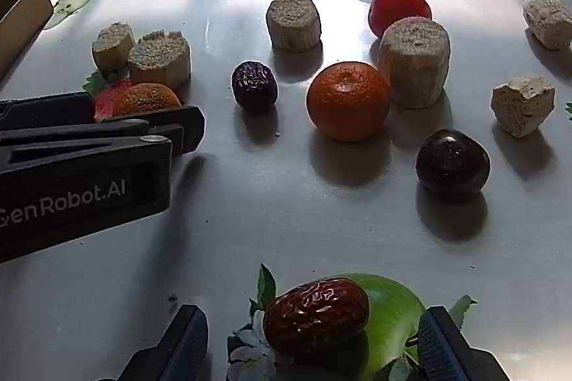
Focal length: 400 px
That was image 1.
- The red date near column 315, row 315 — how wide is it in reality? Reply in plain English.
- Somewhere near 2.1 cm.
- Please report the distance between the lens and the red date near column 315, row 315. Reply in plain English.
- 10.9 cm or so.
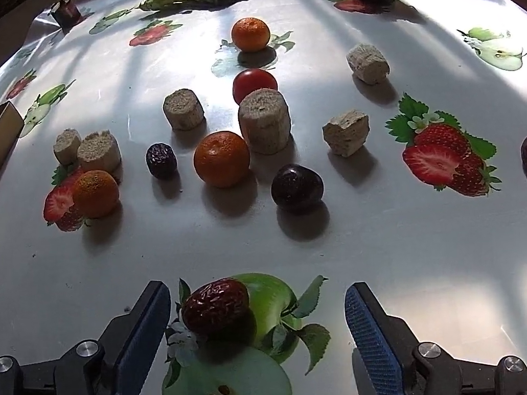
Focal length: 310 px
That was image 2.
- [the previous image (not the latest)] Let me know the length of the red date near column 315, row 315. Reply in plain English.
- It comes to about 3.2 cm.
